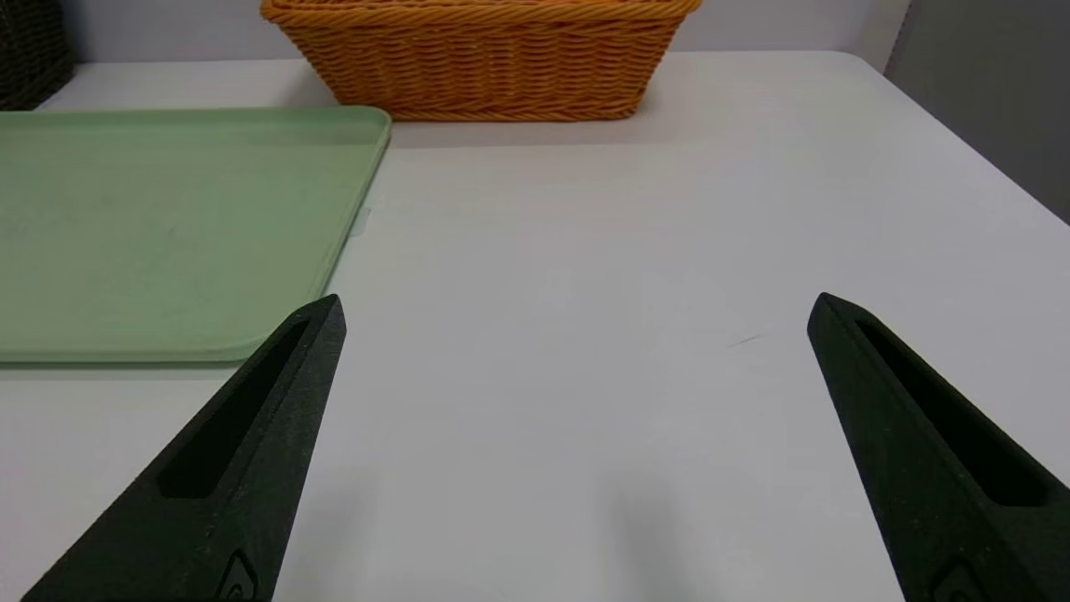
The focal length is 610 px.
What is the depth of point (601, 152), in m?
0.411
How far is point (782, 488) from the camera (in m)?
0.211
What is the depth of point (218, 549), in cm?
6.9
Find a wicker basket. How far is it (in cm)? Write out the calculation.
Location: (428, 59)
Endpoints: (308, 60), (660, 60)
Size in pixels = 660 - 308 = 352 px
Real size ≈ 24.2 cm
Depth = focal length × real size / size in pixels = 610 × 24.2 / 352 = 41.9 cm
